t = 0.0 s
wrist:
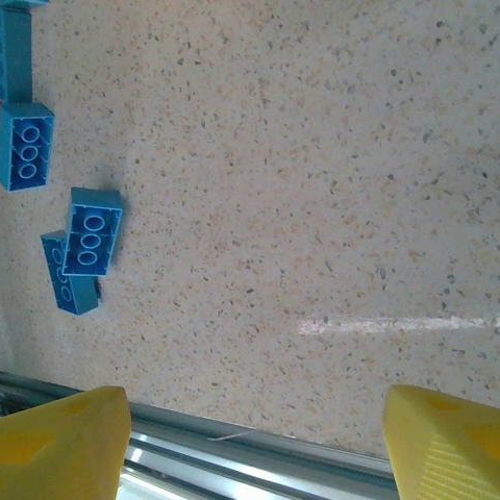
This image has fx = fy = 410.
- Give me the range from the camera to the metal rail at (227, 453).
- The depth is 0.301 m.
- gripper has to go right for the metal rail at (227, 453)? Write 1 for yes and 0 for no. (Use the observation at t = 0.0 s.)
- 0
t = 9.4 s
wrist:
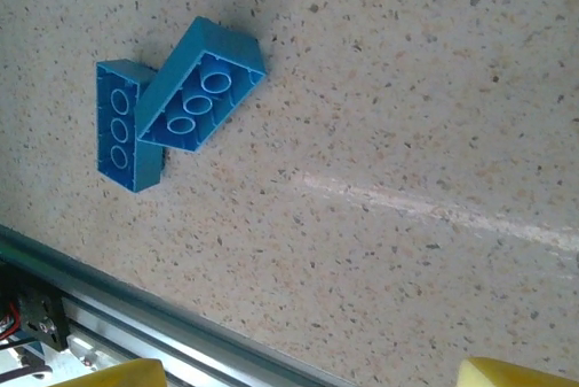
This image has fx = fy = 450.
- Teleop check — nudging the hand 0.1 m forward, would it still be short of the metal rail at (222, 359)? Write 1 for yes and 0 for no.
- 1
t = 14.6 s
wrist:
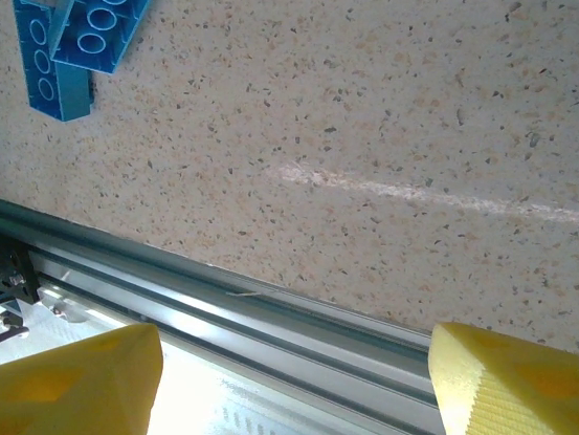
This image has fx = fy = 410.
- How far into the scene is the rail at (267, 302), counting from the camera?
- The rail at (267, 302) sits about 0.257 m away.
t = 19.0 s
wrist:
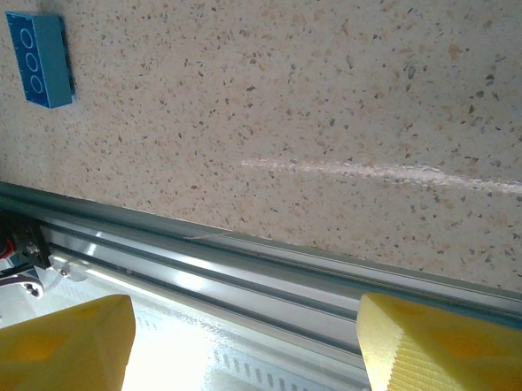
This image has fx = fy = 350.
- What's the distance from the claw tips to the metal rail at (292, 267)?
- roughly 0.149 m
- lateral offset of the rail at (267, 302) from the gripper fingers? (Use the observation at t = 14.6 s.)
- Looks like 0.015 m left.
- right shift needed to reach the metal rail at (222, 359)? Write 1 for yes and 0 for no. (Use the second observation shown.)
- 0
